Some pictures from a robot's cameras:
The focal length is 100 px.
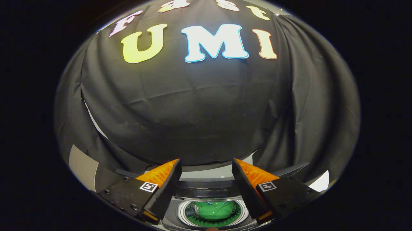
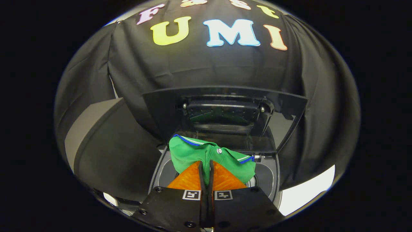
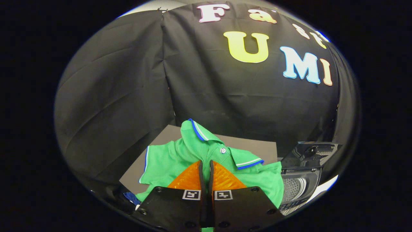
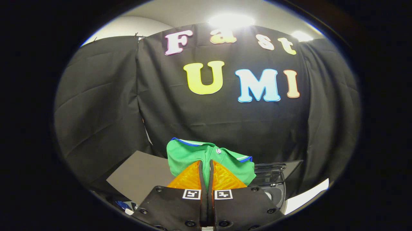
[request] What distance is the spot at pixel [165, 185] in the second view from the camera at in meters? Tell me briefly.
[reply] About 0.241 m from the camera.
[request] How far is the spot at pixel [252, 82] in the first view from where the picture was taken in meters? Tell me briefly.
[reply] Estimated at 0.580 m.
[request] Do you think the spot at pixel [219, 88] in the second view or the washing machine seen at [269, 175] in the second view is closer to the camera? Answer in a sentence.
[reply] The spot at pixel [219, 88] in the second view is closer to the camera.
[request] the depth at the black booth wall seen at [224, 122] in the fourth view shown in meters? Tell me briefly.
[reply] Roughly 0.840 m from the viewpoint.
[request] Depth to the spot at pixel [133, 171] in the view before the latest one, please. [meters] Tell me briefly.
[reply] Looks like 0.202 m.
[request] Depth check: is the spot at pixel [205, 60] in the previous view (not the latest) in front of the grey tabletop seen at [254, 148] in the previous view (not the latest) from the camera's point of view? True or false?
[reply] false
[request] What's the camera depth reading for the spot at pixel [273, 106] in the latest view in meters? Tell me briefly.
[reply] Approximately 0.739 m.
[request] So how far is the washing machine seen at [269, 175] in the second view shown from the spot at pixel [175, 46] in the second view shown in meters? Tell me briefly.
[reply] approx 0.934 m
